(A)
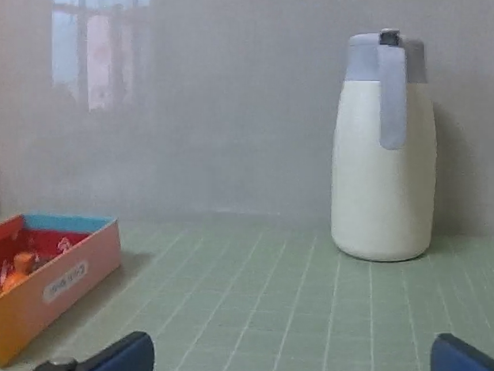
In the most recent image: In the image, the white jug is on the right.
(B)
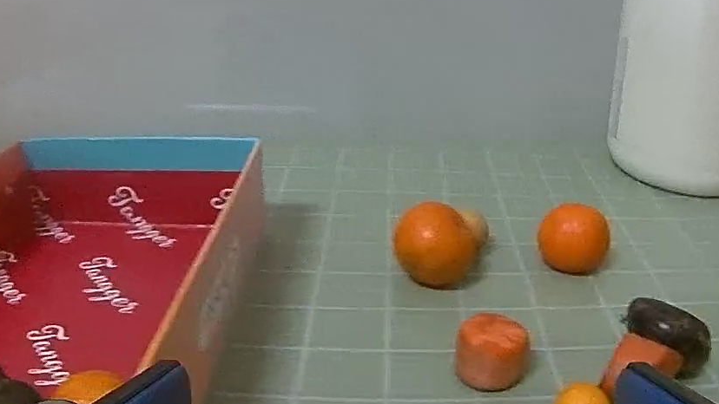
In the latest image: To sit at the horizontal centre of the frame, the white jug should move left.
